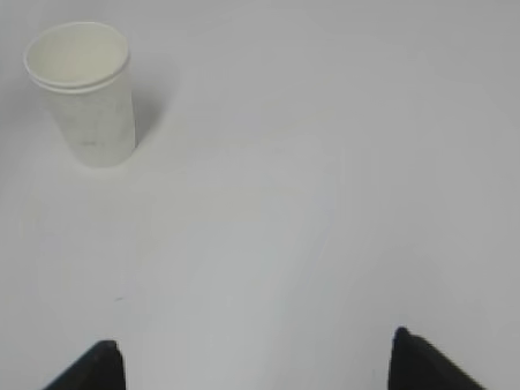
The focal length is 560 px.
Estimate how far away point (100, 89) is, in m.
0.393
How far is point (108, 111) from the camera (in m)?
0.411
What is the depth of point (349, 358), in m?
0.371
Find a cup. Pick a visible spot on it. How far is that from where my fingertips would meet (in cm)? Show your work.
Where the fingertips would meet: pixel (257, 374), depth ≈ 12.1 cm
Cup: pixel (83, 92), depth ≈ 39.0 cm
Forward = object depth − fingertip depth = 39.0 − 12.1 = 26.9 cm
Right of the fingertips ≈ -12.2 cm
Down from the fingertips ≈ -13.7 cm
Straight-line distance = √(forward² + right² + down²) = √(26.9² + (-12.2)² + (-13.7)²) = 32.6 cm
